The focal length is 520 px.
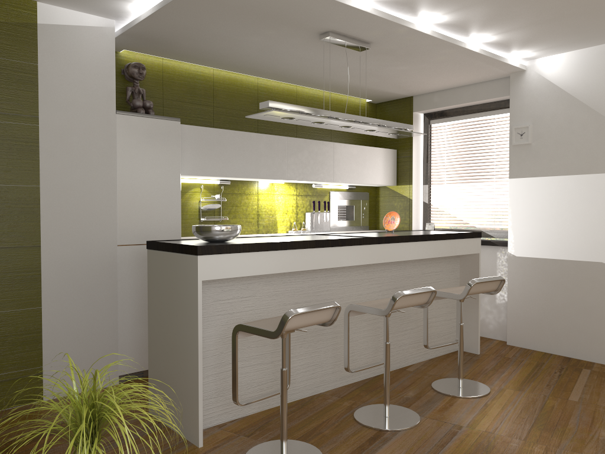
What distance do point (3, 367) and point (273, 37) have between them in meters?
3.03

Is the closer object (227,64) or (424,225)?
(227,64)

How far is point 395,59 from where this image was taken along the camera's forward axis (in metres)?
4.64

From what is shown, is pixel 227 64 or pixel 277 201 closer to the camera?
pixel 227 64

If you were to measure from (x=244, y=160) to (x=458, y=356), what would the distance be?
8.27 feet

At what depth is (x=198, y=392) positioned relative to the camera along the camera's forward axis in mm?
2933

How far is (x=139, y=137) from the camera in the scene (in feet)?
13.4

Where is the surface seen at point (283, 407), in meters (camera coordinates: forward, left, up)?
(2.78, 0.10, -0.96)

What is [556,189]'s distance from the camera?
4810 millimetres

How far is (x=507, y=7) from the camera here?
3.68 metres

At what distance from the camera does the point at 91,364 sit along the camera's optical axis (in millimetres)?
3865

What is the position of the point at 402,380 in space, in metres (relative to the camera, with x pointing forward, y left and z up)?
(4.11, -0.78, -1.20)

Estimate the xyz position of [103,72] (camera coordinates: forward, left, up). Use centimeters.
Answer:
(387, 147, 114)

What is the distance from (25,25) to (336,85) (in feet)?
10.0

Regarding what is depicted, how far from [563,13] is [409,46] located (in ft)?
3.68

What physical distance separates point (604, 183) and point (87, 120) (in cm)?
423

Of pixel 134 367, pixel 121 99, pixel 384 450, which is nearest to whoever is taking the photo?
pixel 384 450

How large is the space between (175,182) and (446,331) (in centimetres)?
278

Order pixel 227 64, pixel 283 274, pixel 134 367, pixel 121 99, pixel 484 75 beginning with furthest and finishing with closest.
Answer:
pixel 484 75, pixel 227 64, pixel 121 99, pixel 134 367, pixel 283 274

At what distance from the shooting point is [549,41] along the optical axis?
4403 mm

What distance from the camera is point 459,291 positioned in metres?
3.81

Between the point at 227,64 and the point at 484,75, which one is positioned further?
the point at 484,75

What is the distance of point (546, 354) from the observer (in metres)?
4.85
